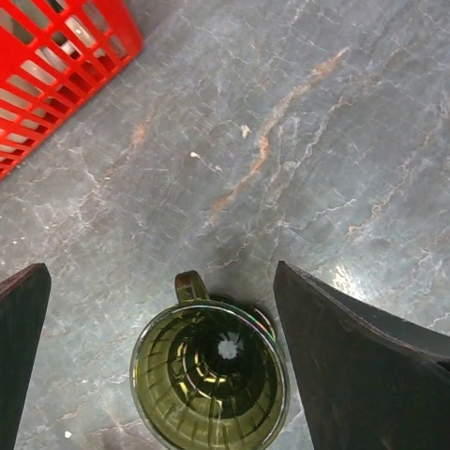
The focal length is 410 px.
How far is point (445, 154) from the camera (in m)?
0.295
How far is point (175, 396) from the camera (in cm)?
29.5
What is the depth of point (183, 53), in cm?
36.2
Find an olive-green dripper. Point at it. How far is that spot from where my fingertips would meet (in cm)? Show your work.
Where the fingertips would meet: pixel (160, 273), depth ~ 14.9 cm
Olive-green dripper: pixel (207, 370), depth ~ 32.5 cm
Forward = object depth - fingertip depth = 32.5 - 14.9 = 17.6 cm
Right of the fingertips ~ 3.5 cm
Down from the fingertips ~ 9.9 cm
Total distance = sqrt(forward**2 + right**2 + down**2) = sqrt(17.6**2 + 3.5**2 + 9.9**2) = 20.5 cm
